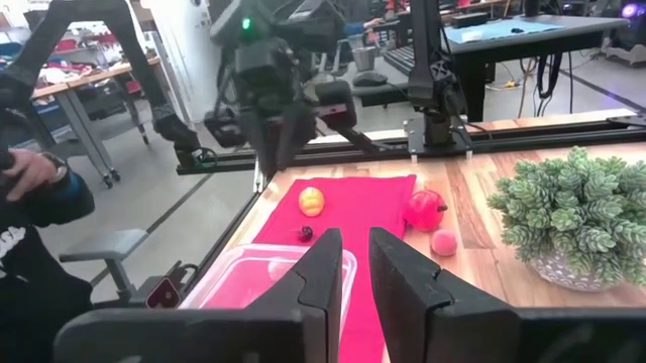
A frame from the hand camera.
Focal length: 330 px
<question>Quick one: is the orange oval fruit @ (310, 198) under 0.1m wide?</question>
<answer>Yes</answer>
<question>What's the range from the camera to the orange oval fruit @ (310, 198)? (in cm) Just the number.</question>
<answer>56.0</answer>
